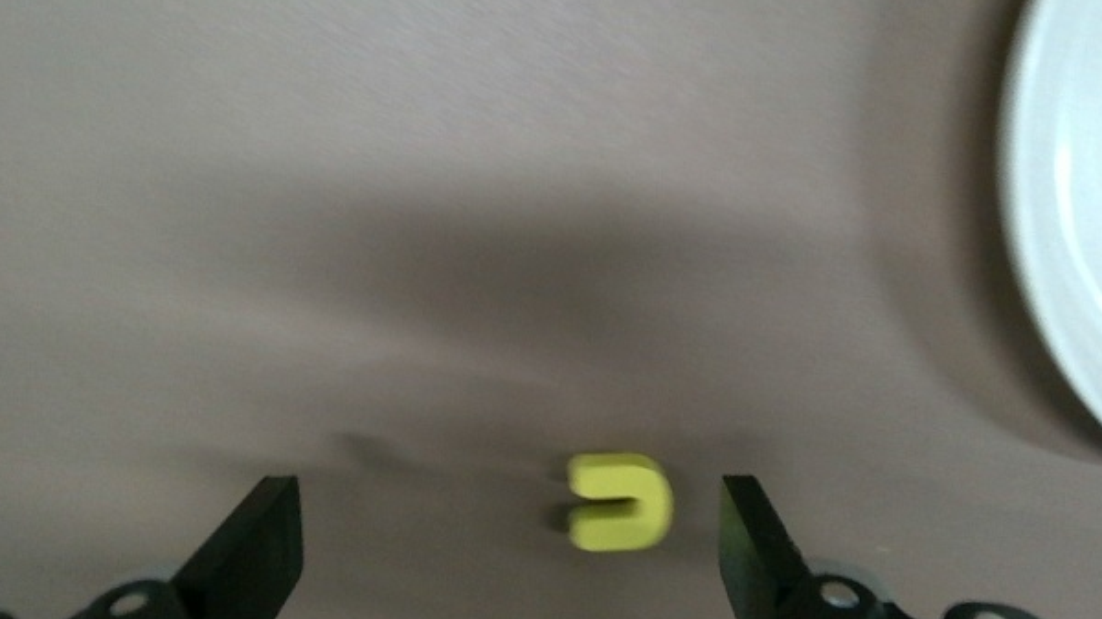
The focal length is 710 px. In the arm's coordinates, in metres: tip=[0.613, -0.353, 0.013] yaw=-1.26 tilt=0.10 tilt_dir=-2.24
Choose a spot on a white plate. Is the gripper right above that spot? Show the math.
White plate: at (1082, 230)
Going straight down, the gripper lands at: (512, 447)
Gap right in the image ≈ 0.144 m
Gap up in the image ≈ 0.053 m
Image right, in the arm's axes = (cos(yaw), sin(yaw)) = (cos(-1.26), sin(-1.26)) = (0.306, -0.952)
Image up, in the arm's axes = (-sin(yaw), cos(yaw)) = (0.952, 0.306)
Move = gap right * image right + gap up * image up = 0.144 * (0.306, -0.952) + 0.053 * (0.952, 0.306) = (0.095, -0.121) m
Goal = tip + move = (0.613, -0.353) + (0.095, -0.121) = (0.708, -0.474) m
Distance to move = sqrt(0.095^2 + (-0.121)^2) = 0.154 m
Lined up (within 0.02 m)? 0.154 >= 0.02, so no
